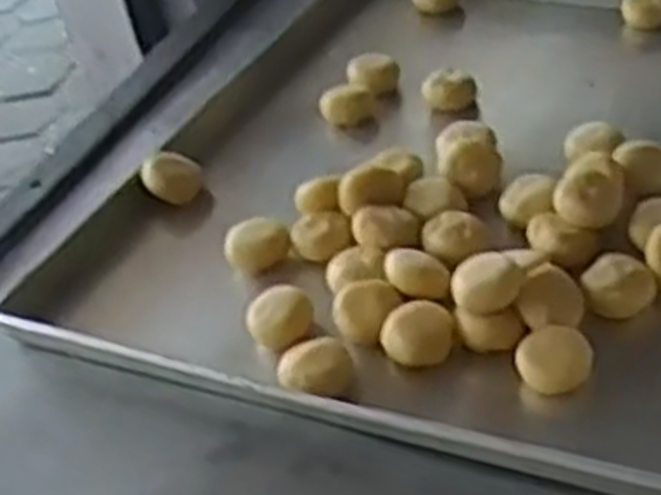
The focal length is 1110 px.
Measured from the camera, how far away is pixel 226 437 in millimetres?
625

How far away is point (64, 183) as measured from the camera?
864 mm

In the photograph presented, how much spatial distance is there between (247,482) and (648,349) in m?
0.240

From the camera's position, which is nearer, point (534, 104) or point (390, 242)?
point (390, 242)

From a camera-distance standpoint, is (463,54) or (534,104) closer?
(534,104)

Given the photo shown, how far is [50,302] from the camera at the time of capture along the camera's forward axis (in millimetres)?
746

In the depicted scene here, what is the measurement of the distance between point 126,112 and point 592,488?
20.42 inches

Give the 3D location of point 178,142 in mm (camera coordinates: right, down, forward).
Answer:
(-108, -76, 845)

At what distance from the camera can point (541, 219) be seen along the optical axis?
68.1 cm

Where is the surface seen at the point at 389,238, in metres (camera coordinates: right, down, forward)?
(0.037, -0.005, 0.695)

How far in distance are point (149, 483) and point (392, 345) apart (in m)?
0.152

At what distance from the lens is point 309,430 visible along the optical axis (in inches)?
24.20

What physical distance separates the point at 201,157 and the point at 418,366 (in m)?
0.289

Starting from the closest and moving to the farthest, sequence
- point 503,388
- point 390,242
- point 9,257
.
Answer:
point 503,388 → point 390,242 → point 9,257

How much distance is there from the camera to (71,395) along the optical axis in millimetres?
684

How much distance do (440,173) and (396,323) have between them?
5.68 inches

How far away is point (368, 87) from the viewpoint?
871 millimetres

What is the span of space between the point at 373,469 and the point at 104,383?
0.615 feet

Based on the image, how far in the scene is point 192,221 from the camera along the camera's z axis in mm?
807

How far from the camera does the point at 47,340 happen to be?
0.723 metres

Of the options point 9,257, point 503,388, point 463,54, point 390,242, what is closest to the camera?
point 503,388

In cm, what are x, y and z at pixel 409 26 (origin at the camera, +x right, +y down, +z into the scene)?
(7.0, -18.8, 97.0)
